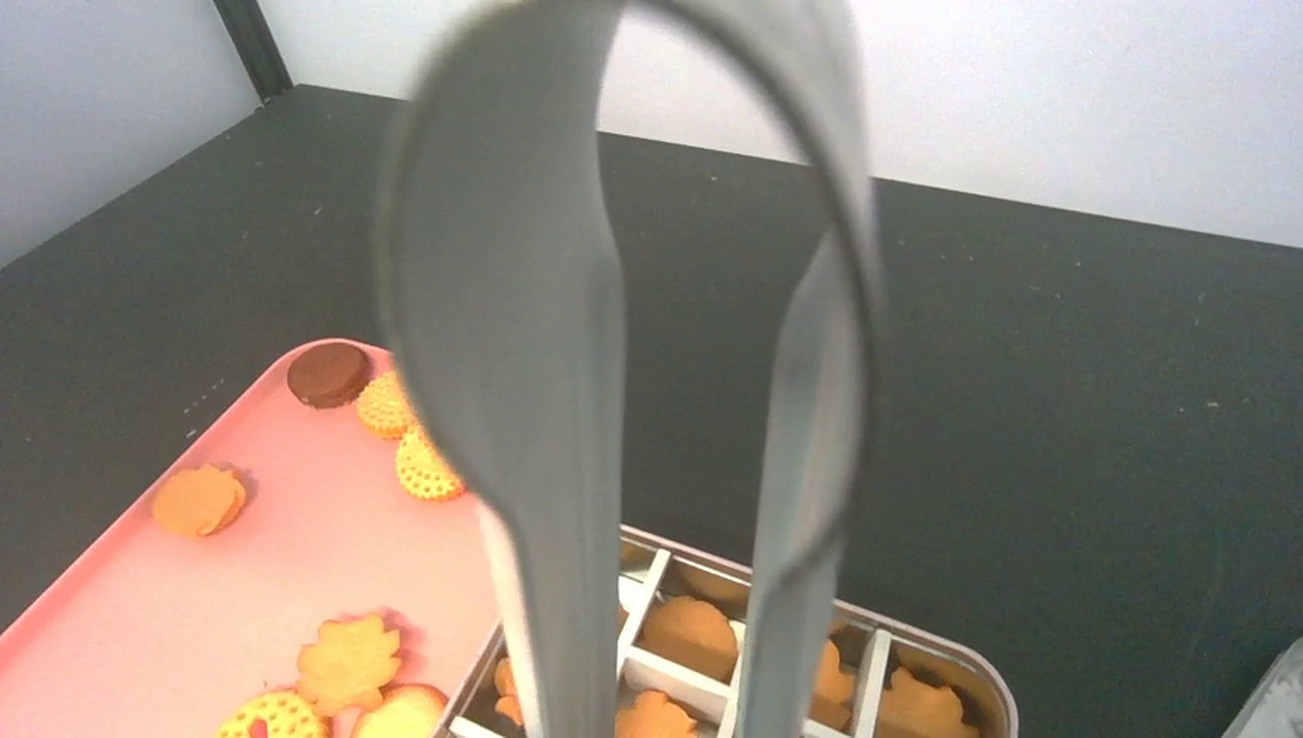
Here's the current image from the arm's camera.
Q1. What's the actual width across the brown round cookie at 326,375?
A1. around 4.7 centimeters

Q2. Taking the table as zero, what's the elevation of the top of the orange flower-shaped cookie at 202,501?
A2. around 1.9 centimeters

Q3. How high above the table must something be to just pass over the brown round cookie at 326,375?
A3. around 1.9 centimeters

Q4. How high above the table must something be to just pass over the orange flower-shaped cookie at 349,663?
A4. around 1.6 centimeters

